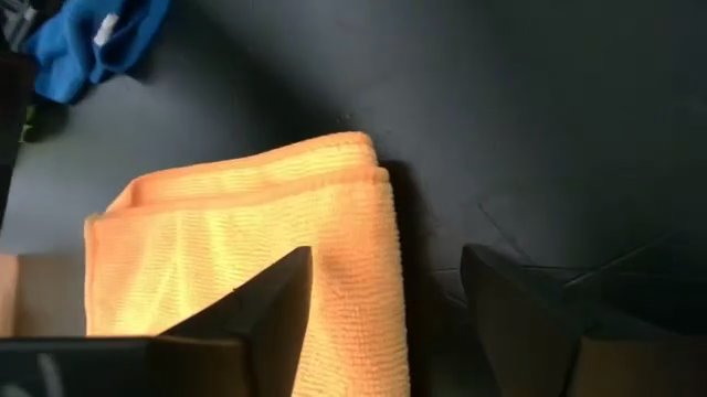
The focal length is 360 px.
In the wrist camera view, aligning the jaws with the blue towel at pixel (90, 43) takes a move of 23.3cm left and 7.9cm up.
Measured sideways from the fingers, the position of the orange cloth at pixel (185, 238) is 8.8cm left.
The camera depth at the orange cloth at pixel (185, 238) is 16.1cm.
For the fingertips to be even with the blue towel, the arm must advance 22.5cm.
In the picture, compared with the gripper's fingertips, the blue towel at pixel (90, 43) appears higher.
